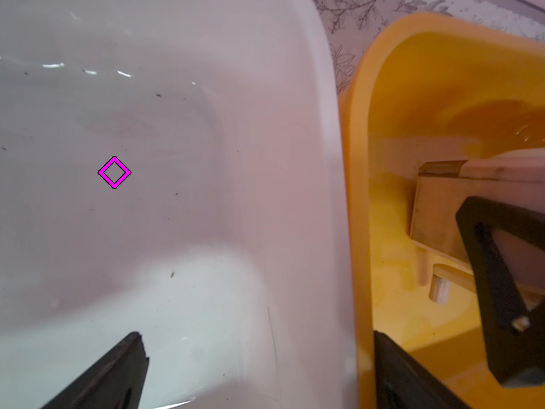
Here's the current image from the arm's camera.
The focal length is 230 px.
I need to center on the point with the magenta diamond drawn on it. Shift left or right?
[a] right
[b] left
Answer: [b] left
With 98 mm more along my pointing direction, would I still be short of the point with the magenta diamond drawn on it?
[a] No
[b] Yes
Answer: [a] No
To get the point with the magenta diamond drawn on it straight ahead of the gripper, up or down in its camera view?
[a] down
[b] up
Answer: [b] up
